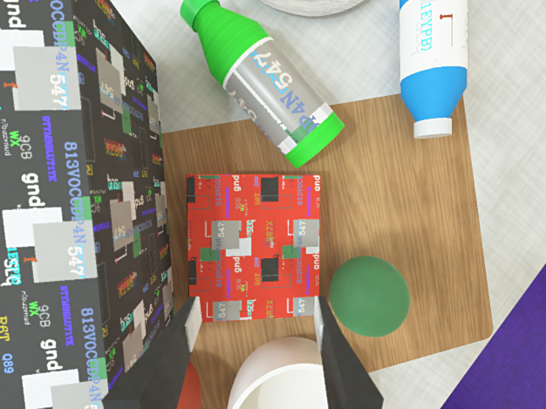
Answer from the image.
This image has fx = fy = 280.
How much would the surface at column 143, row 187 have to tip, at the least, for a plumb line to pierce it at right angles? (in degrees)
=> 90
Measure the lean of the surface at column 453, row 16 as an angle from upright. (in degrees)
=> 89
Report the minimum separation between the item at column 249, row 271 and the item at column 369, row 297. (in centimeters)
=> 0.9
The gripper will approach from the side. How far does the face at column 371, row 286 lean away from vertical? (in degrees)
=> 53
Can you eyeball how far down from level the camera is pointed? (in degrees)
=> 82
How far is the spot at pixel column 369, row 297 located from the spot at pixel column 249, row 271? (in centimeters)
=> 9.8
